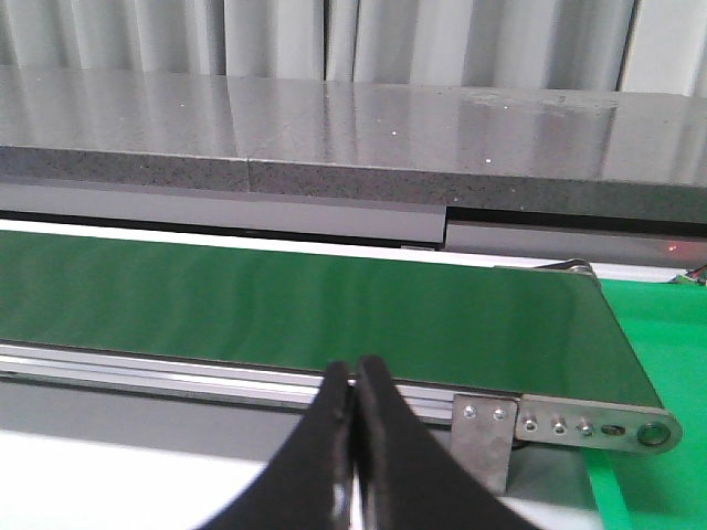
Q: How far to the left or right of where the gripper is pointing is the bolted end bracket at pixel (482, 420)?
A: right 6.8 cm
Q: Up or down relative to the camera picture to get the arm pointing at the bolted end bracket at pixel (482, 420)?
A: down
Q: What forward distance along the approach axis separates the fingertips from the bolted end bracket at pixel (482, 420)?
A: 15.0 cm
